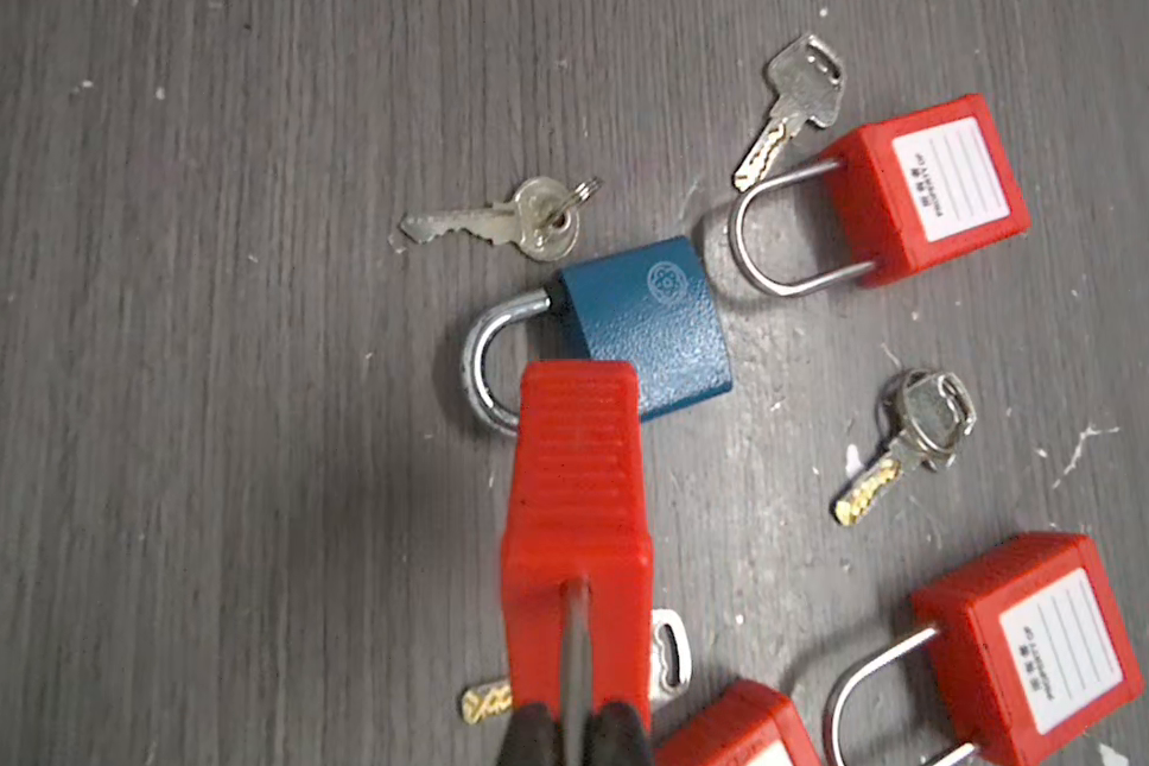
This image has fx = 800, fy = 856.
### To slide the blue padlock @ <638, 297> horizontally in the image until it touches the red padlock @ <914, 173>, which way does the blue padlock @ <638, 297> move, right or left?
right

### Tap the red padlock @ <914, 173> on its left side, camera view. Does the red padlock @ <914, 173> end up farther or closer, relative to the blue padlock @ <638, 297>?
farther

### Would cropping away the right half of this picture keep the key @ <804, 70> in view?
no

